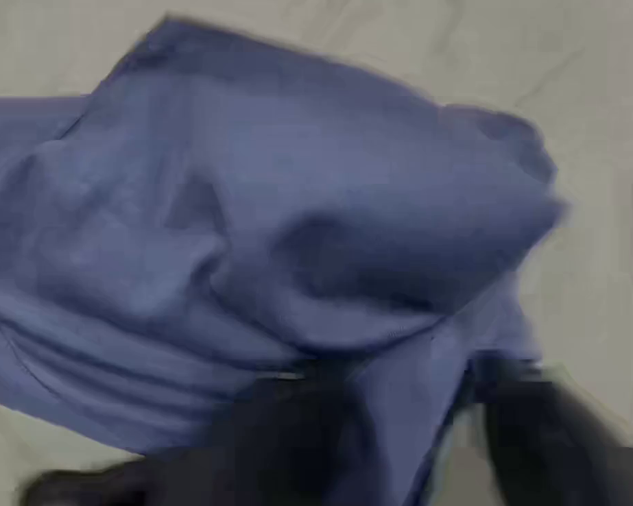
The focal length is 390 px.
For this image, determine the depth of the spot at <544, 59>. 17.3 cm
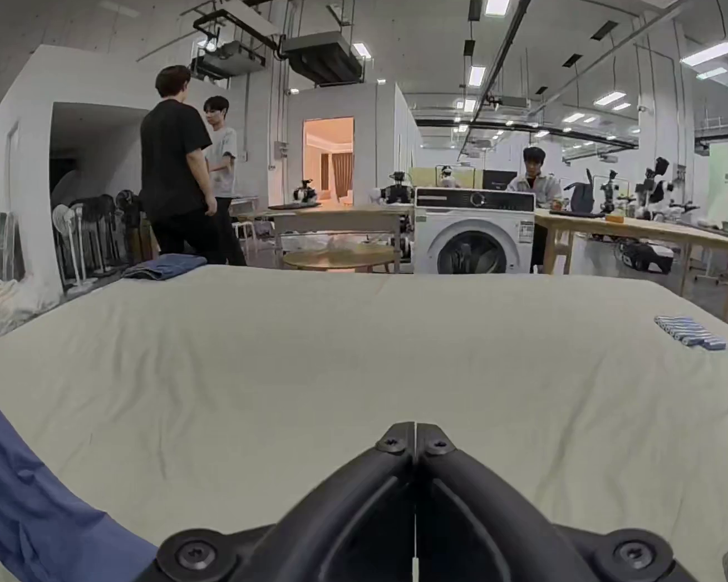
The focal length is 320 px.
For this image, determine the depth of the spot at <330, 302>. 79.7 cm
